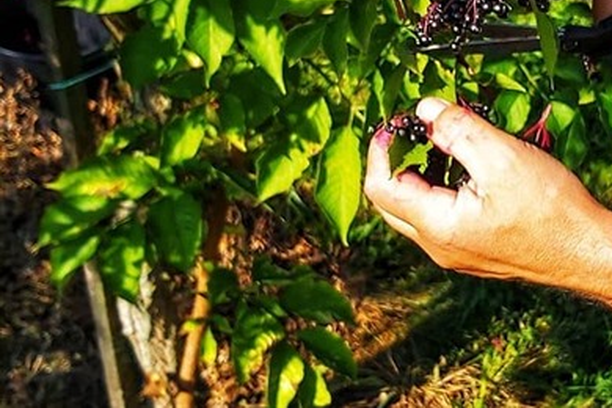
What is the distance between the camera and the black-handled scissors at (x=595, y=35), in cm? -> I'd say 138.7 cm.
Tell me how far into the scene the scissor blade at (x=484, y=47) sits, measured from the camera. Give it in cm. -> The scissor blade at (x=484, y=47) sits about 135.5 cm away.
